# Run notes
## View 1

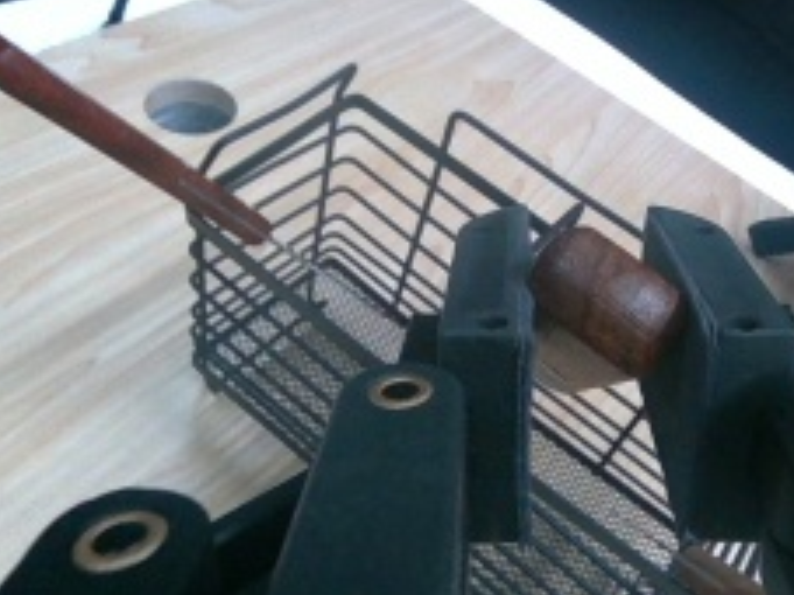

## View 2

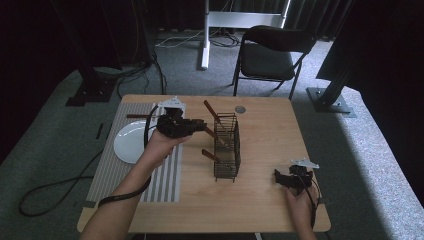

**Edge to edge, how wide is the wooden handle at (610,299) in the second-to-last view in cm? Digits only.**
1.2

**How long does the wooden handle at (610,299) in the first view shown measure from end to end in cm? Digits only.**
1.9

